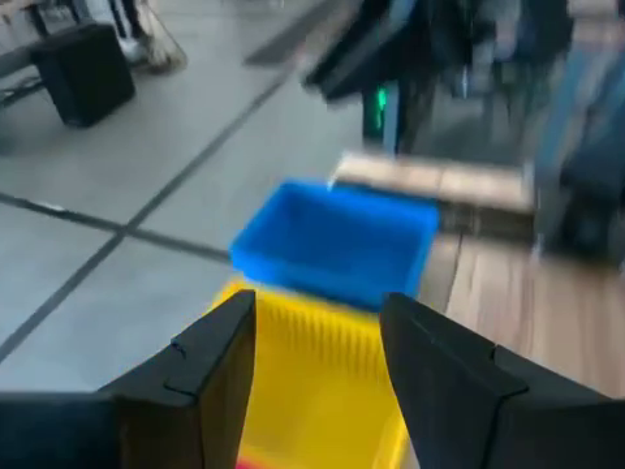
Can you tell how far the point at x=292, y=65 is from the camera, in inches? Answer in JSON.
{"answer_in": 143.5}
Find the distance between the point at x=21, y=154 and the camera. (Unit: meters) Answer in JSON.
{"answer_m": 2.776}
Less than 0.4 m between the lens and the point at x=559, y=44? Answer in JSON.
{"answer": true}
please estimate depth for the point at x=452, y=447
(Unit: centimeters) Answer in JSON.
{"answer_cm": 7.3}
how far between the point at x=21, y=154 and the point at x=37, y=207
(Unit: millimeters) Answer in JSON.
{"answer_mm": 753}
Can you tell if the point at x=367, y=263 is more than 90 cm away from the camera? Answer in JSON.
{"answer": false}
